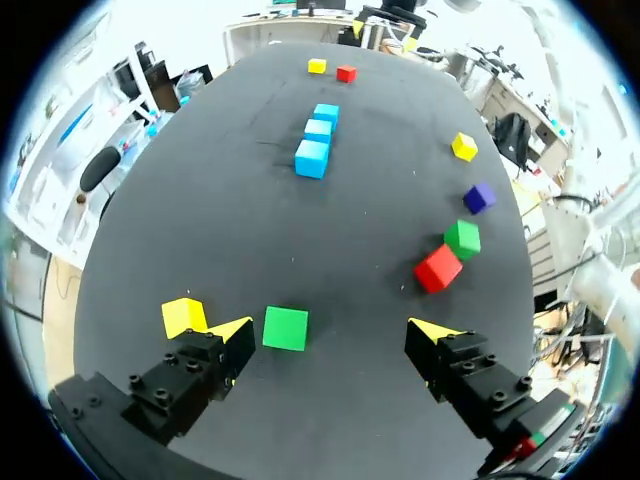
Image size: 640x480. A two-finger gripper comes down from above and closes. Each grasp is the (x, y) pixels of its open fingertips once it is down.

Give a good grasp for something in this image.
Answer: [[290, 160], [334, 169]]

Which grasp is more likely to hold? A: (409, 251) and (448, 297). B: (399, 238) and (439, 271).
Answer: A

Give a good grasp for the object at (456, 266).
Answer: [[413, 254], [451, 287]]

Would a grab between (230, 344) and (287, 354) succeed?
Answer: No

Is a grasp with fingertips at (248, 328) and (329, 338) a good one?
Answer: Yes

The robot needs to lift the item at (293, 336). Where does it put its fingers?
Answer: [[257, 323], [320, 333]]

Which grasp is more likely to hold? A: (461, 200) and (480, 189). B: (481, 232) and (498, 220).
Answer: A

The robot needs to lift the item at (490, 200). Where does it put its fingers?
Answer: [[465, 184], [486, 222]]

